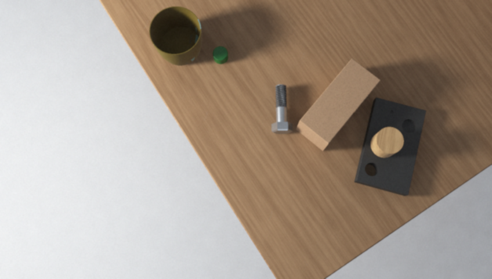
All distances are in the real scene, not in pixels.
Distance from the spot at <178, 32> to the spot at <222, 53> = 9.5 centimeters
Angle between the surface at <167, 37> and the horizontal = 0°
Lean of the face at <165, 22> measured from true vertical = 6°
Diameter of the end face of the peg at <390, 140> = 4.4 centimeters
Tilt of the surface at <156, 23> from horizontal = 88°
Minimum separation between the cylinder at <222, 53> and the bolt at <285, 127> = 10.1 centimeters
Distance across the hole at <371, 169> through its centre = 2.3 centimeters
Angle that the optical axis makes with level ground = 78°
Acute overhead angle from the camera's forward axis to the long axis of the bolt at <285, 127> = 1°
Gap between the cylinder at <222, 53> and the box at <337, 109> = 17.4 centimeters
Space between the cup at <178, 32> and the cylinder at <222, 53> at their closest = 2.2 centimeters
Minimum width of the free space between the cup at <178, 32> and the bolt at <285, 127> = 14.7 centimeters
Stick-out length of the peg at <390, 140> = 3.9 centimeters
